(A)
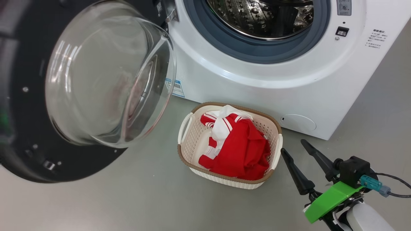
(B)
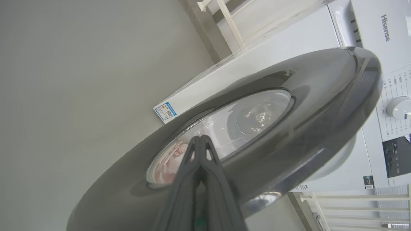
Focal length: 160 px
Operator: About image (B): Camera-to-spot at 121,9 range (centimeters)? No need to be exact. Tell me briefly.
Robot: The spot at 121,9 sits about 72cm away.
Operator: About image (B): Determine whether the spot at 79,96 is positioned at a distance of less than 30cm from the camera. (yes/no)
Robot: no
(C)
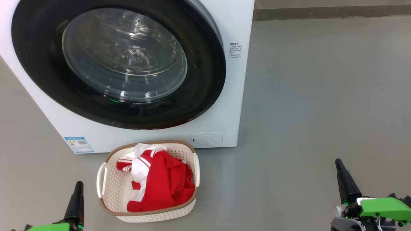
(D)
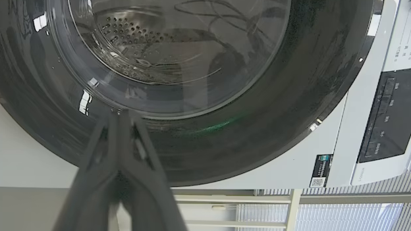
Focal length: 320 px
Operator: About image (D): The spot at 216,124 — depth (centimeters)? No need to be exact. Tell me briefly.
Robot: Somewhere near 42cm.
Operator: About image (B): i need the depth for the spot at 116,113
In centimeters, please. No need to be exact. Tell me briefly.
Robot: Depth: 60cm.
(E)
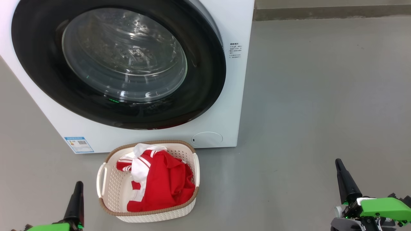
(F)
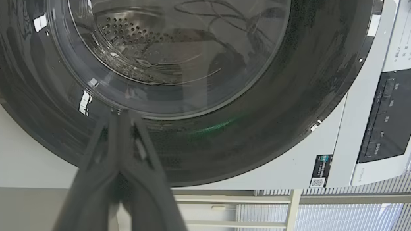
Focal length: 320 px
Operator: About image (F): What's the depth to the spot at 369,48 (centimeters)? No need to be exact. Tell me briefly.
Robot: Close to 36cm.
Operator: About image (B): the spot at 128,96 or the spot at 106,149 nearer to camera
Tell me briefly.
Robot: Should be the spot at 106,149.
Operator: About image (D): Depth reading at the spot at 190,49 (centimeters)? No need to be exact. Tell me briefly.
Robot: Roughly 40cm.
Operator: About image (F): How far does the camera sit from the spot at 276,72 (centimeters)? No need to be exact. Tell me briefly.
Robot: It's about 40cm away.
